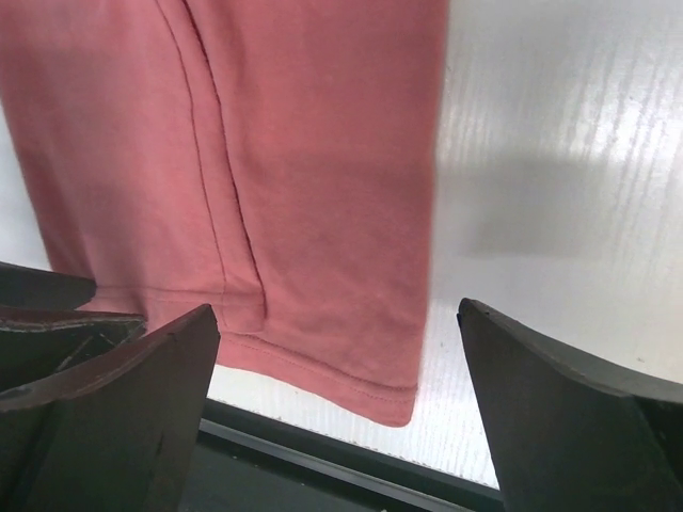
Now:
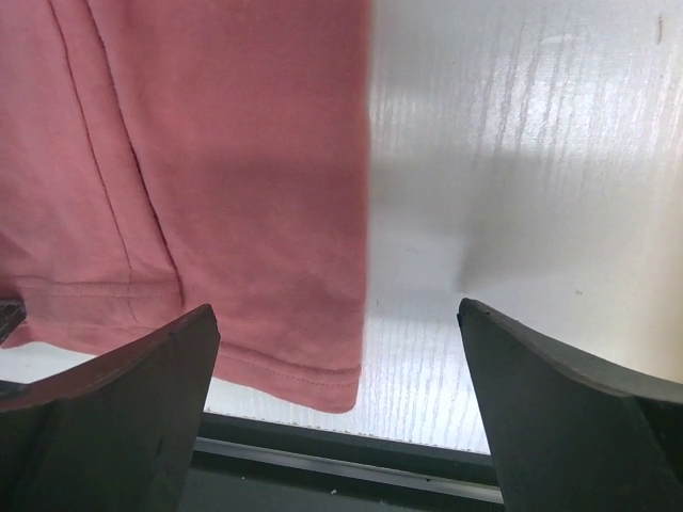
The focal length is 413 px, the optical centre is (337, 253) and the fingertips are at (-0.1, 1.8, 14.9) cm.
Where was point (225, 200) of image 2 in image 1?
[307, 229]
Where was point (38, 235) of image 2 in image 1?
[155, 249]
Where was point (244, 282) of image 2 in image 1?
[318, 299]
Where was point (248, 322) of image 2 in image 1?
[318, 336]
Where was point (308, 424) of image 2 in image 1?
[367, 444]
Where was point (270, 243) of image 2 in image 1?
[342, 267]
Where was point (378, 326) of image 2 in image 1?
[440, 366]
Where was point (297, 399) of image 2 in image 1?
[357, 409]
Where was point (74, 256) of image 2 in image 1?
[181, 268]
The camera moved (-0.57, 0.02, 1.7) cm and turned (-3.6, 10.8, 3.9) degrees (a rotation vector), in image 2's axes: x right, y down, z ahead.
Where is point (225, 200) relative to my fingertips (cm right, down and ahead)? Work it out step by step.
Match in image 1: (307, 229)
Lens distortion: small
With the camera's turn undone = (307, 229) rotated by (3.6, -10.8, -3.9) degrees = (224, 206)
Parallax in y = 206 - 200 = 6 px, too small to triangulate
Depth by eye ≈ 16.7 cm
Right of the camera = (x - centre x) × depth / focal length = (225 - 337) × 16.7 / 413 = -4.5 cm
Down from the camera = (y - centre y) × depth / focal length = (200 - 253) × 16.7 / 413 = -2.1 cm
Offset = (right, down, depth) - fingertips = (-4.5, -2.1, 16.7) - (-0.1, 1.8, 14.9) = (-4.4, -3.9, 1.8) cm
Is that point where the fingertips would close? no
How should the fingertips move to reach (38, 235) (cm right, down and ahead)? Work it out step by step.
Match in image 1: (155, 249)
Lens distortion: small
With the camera's turn undone = (155, 249) rotated by (3.6, -10.8, -3.9) degrees = (51, 238)
Parallax in x = 51 - 38 = 13 px
Pixels from centre = 51 - 337 = -286 px
Depth = (focal length × move right - pixels from centre × move ahead) / parallax = (413 × (-0.57) - (-286) × 1.7) / 13 = (-235.41 - (-486.2)) / 13 = 250.79 / 13 = 19.3 cm
Right of the camera = (x - centre x) × depth / focal length = (38 - 337) × 19.3 / 413 = -14.0 cm
Down from the camera = (y - centre y) × depth / focal length = (235 - 253) × 19.3 / 413 = -0.8 cm
Offset = (right, down, depth) - fingertips = (-14.0, -0.8, 19.3) - (-0.1, 1.8, 14.9) = (-13.9, -2.6, 4.4) cm
Is that point where the fingertips would close? no
